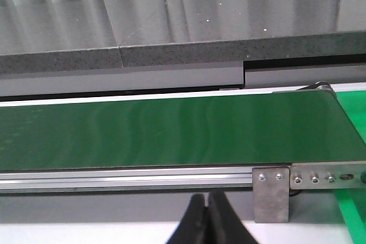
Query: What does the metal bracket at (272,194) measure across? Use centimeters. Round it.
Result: 3 cm
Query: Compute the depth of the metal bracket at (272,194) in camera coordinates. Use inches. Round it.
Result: 12 in
